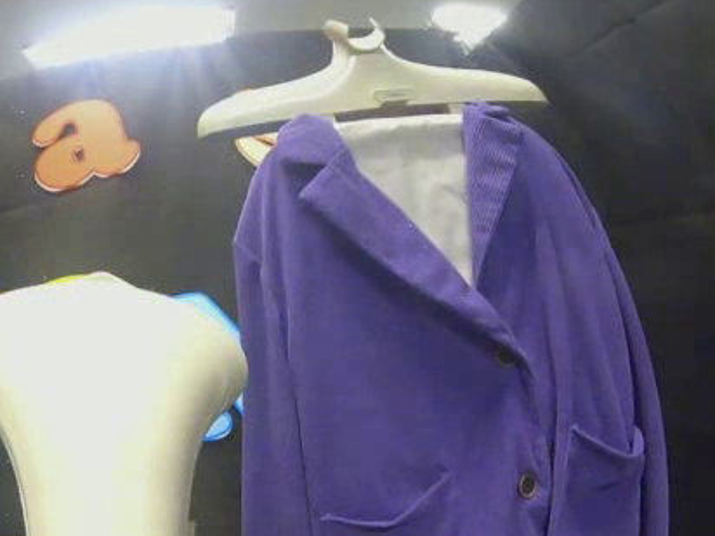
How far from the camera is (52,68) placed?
3.737 feet

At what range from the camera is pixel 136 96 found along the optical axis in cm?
115.3

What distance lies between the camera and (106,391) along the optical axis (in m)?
0.112

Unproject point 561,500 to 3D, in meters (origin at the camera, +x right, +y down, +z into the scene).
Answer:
(0.202, 0.206, 0.452)

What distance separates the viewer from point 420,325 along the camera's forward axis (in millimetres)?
481

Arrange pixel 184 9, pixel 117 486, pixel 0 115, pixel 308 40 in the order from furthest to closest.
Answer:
pixel 184 9, pixel 308 40, pixel 0 115, pixel 117 486

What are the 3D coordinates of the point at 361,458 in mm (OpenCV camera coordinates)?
(10, 175, 449)

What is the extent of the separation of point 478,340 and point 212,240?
0.729 metres

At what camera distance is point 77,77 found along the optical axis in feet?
3.752

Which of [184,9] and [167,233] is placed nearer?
[167,233]

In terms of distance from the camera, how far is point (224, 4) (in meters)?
2.917

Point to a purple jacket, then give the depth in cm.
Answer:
[439, 418], 47.0 cm

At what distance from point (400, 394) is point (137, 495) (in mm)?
380

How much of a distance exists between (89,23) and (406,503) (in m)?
3.193

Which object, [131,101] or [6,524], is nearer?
[6,524]

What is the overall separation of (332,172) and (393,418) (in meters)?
0.237

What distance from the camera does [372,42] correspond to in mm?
574

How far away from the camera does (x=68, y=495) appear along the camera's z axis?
96 millimetres

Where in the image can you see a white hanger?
[361,85]
